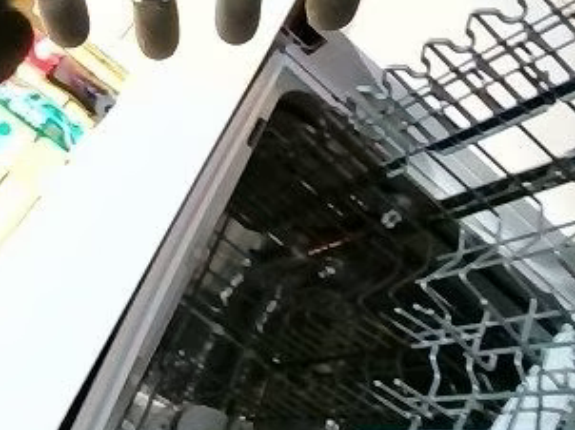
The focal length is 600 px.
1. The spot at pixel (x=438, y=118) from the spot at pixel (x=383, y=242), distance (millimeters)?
156
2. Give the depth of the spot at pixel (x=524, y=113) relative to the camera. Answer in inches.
19.1
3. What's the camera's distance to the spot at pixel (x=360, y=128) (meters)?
0.584
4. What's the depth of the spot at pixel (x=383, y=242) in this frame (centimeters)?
63.1
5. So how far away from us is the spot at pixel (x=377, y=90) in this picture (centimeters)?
53.3
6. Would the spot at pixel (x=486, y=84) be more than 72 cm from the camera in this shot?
no
